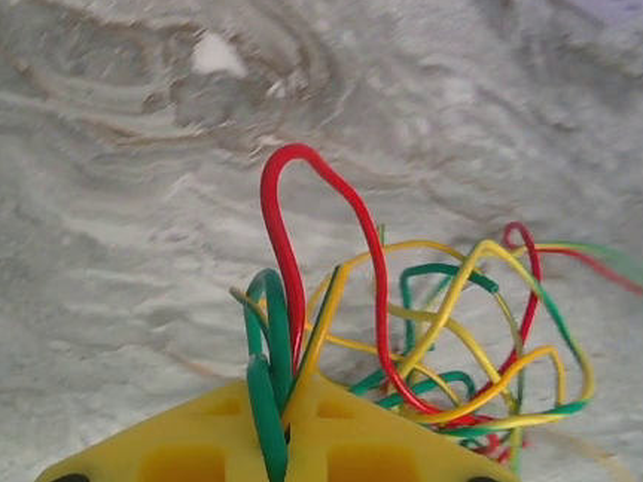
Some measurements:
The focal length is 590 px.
**Question:** what is distance of the surface at column 374, row 127 to the camera
**Answer:** around 25.1 centimetres

**Question:** What's the distance to the surface at column 194, row 473 from the camera position?
**Answer:** around 7.4 centimetres

**Question:** Tell me the distance from the viewpoint to the surface at column 104, row 246.
**Answer:** around 17.5 centimetres

**Question:** Depth to the surface at column 84, row 308, please.
**Answer:** around 16.8 centimetres

**Question:** closest to cam between the surface at column 231, row 243 and the surface at column 332, row 109?
**Answer:** the surface at column 231, row 243

